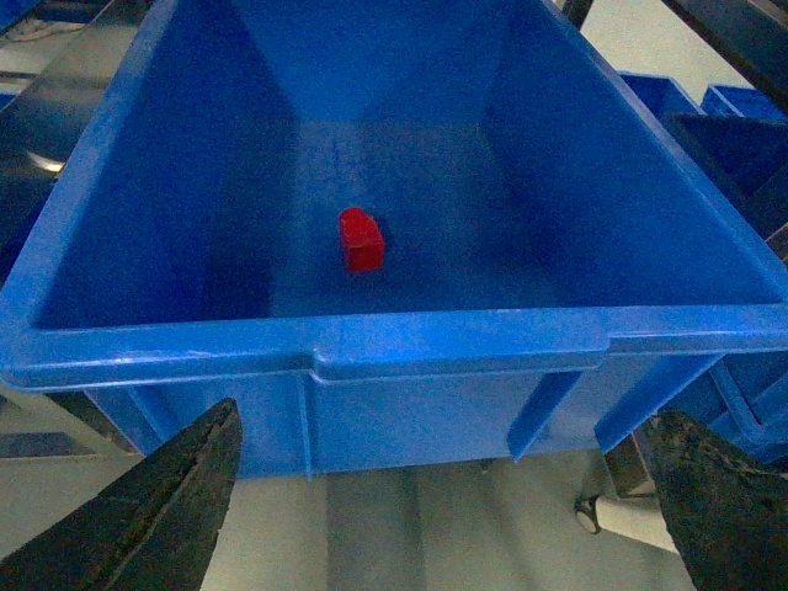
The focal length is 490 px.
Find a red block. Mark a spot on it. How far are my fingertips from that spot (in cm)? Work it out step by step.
Where the fingertips would meet: pixel (443, 419), depth ≈ 10.1 cm
Red block: pixel (360, 233), depth ≈ 43.0 cm
Forward = object depth − fingertip depth = 43.0 − 10.1 = 32.9 cm
Right of the fingertips ≈ -4.3 cm
Down from the fingertips ≈ -8.8 cm
Distance = √(forward² + right² + down²) = √(32.9² + (-4.3)² + (-8.8)²) = 34.3 cm
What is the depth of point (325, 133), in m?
0.585
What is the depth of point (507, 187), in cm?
55.1
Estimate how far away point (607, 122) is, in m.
0.360
